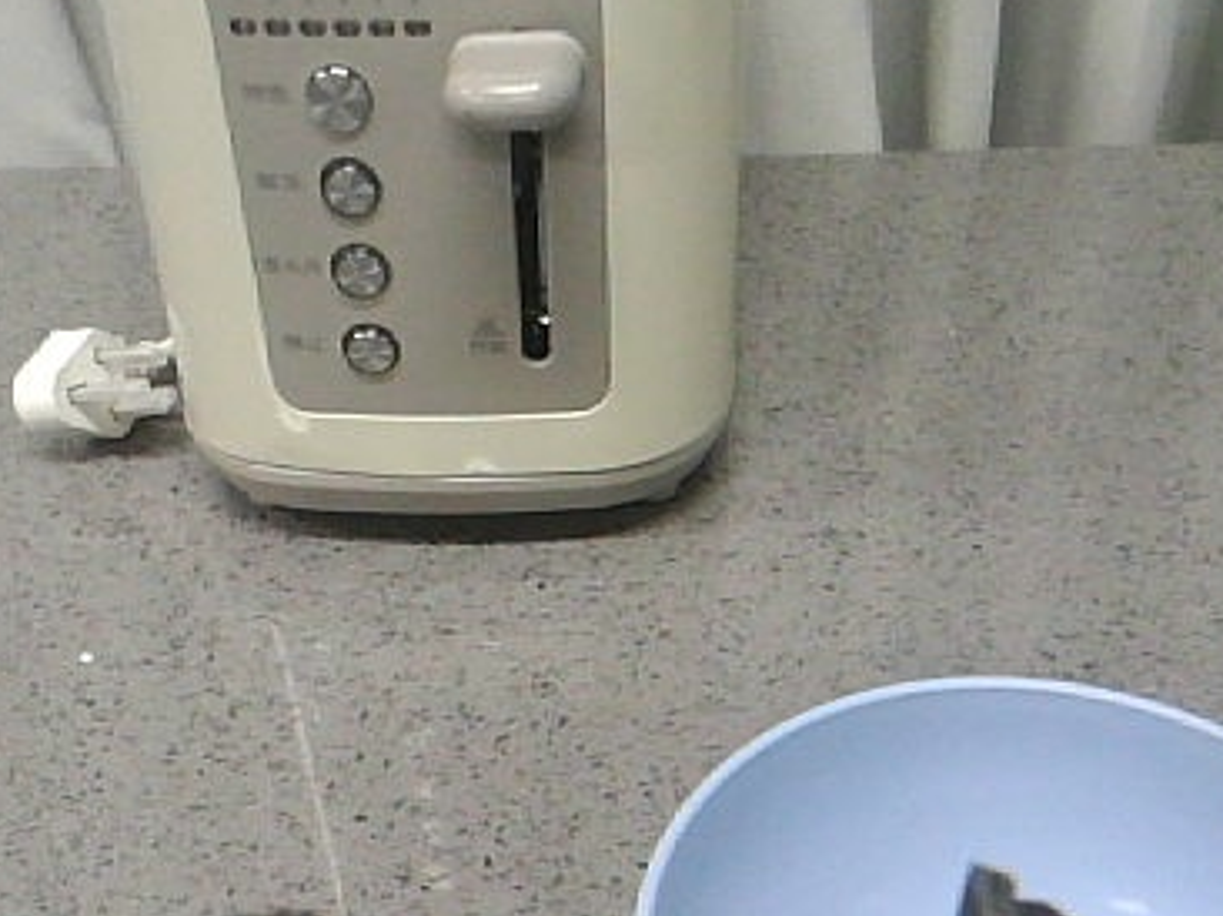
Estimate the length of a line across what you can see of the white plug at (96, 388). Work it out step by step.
Physical size ~ 3.0 cm
Edge pixels: (96, 329), (96, 436)
Apparent size = 436 - 329 = 107 px
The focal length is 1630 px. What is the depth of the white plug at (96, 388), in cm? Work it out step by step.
Depth = focal length * physical size / apparent size = 1630 * 3.0 / 107 = 45.7 cm
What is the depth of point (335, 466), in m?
0.42
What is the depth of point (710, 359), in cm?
42.0
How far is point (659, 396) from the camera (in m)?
0.41
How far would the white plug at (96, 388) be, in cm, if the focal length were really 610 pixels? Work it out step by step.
Depth = focal length * physical size / apparent size = 610 * 3.0 / 107 = 17.1 cm
